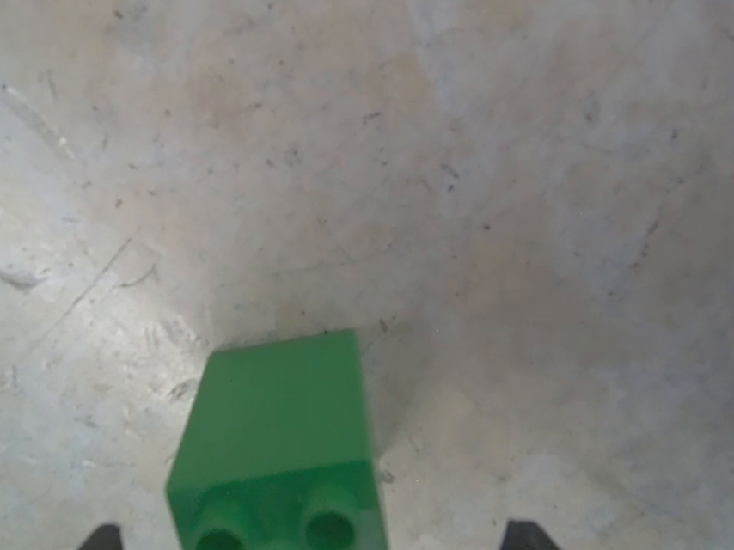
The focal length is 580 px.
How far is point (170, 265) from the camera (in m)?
0.119
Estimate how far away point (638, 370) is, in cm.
12.5
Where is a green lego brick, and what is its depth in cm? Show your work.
Location: (283, 490)
Endpoints: (172, 516), (377, 484)
Apparent size = √((377 − 172)² + (516 − 484)²) = 207 px
True size ≈ 3.1 cm
Depth = focal length × true size ÷ apparent size = 580 × 3.1 ÷ 207 = 8.7 cm
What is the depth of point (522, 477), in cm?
13.3
